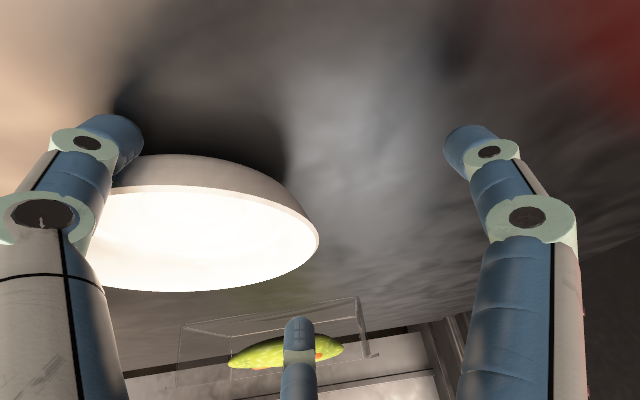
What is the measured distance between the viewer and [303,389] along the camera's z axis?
5.13 inches

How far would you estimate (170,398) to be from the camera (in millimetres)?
1495

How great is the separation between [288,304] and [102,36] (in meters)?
0.429

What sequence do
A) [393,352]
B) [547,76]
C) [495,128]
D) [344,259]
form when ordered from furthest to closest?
1. [393,352]
2. [344,259]
3. [495,128]
4. [547,76]

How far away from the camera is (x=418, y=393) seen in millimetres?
1399

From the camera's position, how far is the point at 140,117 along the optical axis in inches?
4.41

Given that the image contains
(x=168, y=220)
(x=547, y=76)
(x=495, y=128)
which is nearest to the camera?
(x=547, y=76)

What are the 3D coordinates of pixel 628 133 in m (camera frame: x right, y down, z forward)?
(0.182, -0.039, 0.169)

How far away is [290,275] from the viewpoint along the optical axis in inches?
12.67

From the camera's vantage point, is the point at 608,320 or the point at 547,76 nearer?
the point at 547,76

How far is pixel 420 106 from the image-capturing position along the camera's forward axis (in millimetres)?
127

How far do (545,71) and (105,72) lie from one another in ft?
0.550

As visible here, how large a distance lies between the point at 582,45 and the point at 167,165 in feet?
0.539

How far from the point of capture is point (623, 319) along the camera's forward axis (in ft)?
2.905

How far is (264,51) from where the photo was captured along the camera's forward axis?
96 mm

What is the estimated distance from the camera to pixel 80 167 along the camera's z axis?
0.251ft

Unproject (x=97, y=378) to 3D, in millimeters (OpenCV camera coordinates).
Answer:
(-35, 28, 46)

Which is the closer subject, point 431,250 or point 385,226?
point 385,226

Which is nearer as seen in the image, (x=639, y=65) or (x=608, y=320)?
(x=639, y=65)

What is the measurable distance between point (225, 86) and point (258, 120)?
20 mm

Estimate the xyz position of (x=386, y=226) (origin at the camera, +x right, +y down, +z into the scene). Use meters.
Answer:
(0.055, 0.022, 0.239)

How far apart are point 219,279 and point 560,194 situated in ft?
0.896

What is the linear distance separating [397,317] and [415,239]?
63.6cm
